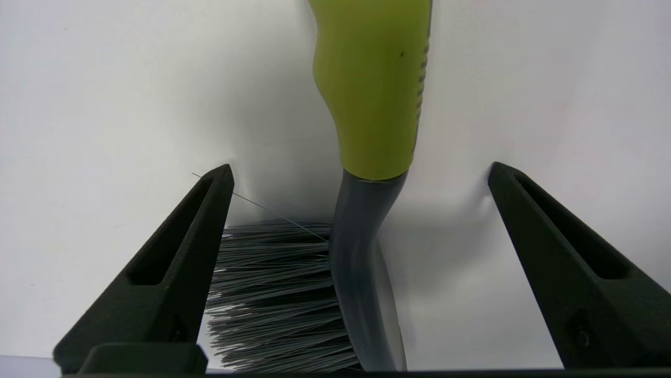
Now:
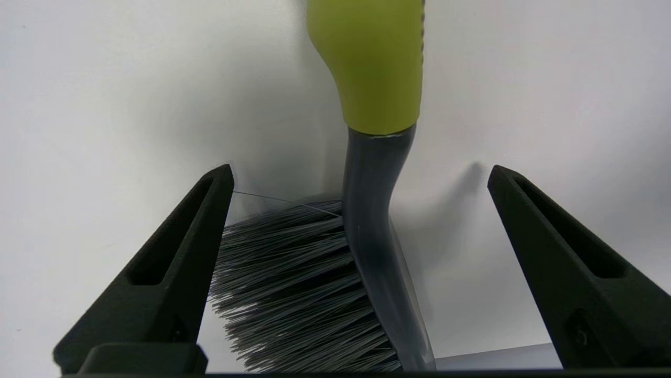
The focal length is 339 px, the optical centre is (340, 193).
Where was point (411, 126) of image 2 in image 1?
[401, 174]
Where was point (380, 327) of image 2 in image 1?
[352, 350]
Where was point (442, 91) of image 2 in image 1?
[444, 137]
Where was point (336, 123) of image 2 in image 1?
[337, 152]
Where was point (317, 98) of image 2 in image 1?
[321, 127]
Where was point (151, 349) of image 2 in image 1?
on the gripper
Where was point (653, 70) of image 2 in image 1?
out of view
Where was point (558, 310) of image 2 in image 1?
on the gripper
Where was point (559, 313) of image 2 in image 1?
on the gripper
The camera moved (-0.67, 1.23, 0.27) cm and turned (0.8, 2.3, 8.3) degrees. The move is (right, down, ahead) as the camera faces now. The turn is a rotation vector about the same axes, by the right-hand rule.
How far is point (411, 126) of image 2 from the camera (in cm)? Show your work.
Same point in image 1: (401, 174)
Lens distortion: small
With the camera's turn undone = (401, 174) rotated by (-0.8, -2.3, -8.3) degrees = (384, 171)
Parallax in y = 171 - 126 = 45 px
Pixels from centre = 171 - 193 = -22 px
Depth = (focal length * move down - pixels from centre * move ahead) / parallax = (339 * 1.23 - (-22) * 0.27) / 45 = (416.97 - (-5.94)) / 45 = 422.91 / 45 = 9.4 cm
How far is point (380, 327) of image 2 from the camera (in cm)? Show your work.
Same point in image 1: (352, 350)
Lens distortion: small
With the camera's turn undone = (352, 350) rotated by (-0.8, -2.3, -8.3) degrees = (361, 353)
Parallax in y = 353 - 327 = 26 px
Pixels from centre = 353 - 193 = 160 px
Depth = (focal length * move down - pixels from centre * move ahead) / parallax = (339 * 1.23 - 160 * 0.27) / 26 = (416.97 - 43.2) / 26 = 373.77 / 26 = 14.4 cm
